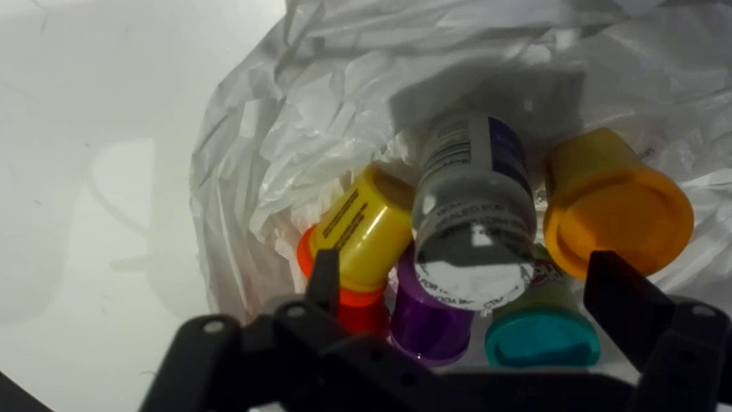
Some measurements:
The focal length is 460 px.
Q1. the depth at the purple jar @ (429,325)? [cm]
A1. 23.9 centimeters

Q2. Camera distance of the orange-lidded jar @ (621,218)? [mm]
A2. 171 millimeters

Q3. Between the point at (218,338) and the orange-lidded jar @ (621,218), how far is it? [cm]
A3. 14.7 centimeters

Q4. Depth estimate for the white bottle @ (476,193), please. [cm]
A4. 15.6 centimeters

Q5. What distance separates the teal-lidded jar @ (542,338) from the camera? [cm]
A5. 20.9 centimeters

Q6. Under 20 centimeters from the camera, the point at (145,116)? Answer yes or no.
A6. no

